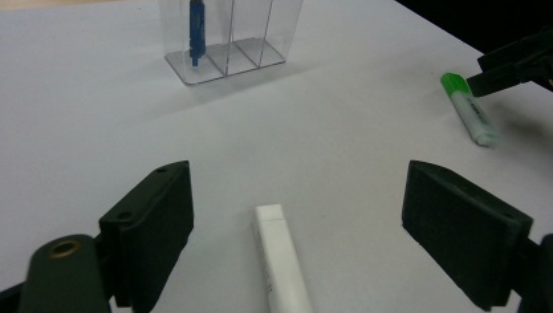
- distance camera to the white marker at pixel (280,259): 0.17 m
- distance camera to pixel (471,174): 0.28 m
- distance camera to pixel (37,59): 0.26 m
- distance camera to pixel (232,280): 0.18 m
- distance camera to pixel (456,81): 0.37 m
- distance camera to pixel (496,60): 0.35 m
